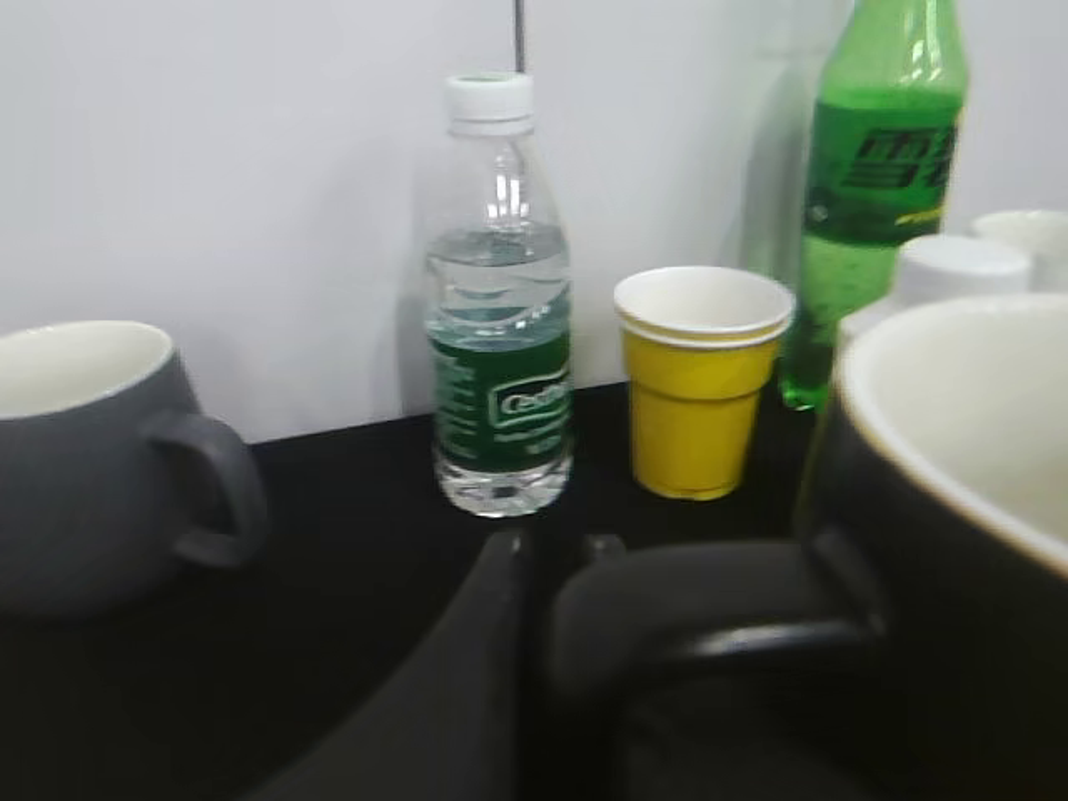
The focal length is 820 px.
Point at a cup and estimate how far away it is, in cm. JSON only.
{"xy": [680, 416], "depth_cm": 32.9}
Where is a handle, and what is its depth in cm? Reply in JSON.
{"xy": [202, 434], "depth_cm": 26.5}
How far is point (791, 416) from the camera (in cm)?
40.8
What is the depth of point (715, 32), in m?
0.386
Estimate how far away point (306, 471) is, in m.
0.366
